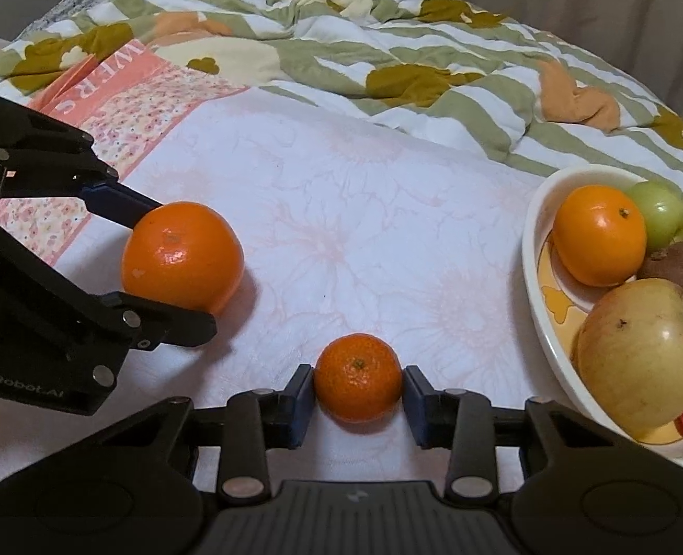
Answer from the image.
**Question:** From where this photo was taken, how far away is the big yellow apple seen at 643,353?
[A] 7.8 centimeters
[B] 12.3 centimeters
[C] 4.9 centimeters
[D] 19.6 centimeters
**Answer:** B

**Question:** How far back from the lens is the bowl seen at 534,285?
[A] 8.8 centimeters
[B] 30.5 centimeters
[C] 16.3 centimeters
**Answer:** C

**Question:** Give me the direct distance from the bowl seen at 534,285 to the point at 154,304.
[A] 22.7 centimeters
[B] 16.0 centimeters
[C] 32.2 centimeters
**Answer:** B

